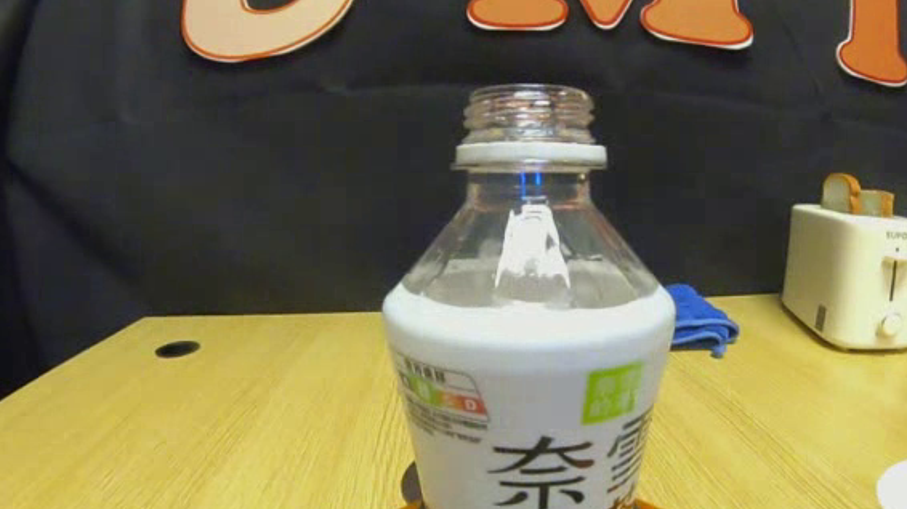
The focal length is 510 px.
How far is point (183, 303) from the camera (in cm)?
59.0
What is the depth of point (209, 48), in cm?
47.9
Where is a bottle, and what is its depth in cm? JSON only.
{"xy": [529, 309], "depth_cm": 8.1}
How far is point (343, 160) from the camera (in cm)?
56.3
